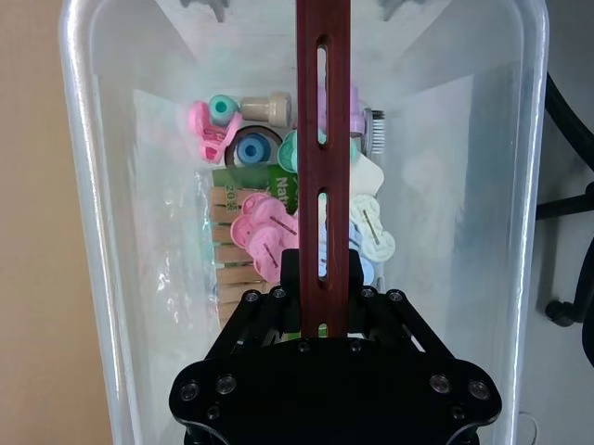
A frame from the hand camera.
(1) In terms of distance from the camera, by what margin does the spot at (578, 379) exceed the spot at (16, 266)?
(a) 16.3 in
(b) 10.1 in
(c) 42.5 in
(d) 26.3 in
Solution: d
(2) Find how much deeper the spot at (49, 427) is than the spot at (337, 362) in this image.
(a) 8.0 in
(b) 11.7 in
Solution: b
